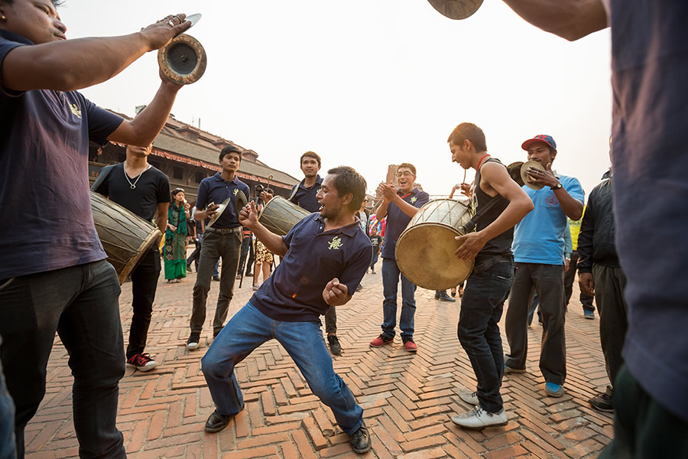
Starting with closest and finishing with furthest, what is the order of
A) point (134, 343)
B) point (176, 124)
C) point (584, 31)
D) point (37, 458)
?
point (584, 31)
point (37, 458)
point (134, 343)
point (176, 124)

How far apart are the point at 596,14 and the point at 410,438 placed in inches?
101

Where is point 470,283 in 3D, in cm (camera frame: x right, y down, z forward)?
(98, 42, 250)

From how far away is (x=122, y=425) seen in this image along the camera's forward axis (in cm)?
232

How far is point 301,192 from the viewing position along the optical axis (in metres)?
4.55

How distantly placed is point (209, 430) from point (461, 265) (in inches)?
86.4

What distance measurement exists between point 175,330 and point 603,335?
475 centimetres

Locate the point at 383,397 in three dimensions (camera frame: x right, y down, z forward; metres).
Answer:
(0.35, 1.48, 2.86)

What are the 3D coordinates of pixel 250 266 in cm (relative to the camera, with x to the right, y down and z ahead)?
(-259, 102, 895)

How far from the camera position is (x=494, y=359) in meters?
2.57

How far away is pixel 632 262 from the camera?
2.00 ft

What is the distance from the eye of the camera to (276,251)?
2.89 meters

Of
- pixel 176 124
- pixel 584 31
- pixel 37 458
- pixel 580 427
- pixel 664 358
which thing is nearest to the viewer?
pixel 664 358

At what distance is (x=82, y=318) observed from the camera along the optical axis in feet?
5.13

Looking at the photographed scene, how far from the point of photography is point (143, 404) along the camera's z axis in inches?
102

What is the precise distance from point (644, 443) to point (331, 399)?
1.88 meters

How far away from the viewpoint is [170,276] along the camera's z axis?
783cm

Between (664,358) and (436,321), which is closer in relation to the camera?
(664,358)

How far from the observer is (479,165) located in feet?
8.70

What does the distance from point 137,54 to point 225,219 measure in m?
2.96

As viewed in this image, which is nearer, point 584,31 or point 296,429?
point 584,31

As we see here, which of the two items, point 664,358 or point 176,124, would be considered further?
point 176,124

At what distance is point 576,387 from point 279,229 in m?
3.55
